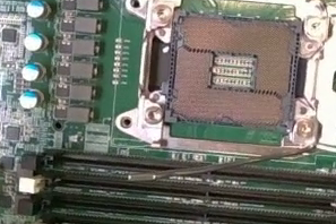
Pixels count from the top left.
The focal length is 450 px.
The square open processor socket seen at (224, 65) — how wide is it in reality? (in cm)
5.9 centimetres.
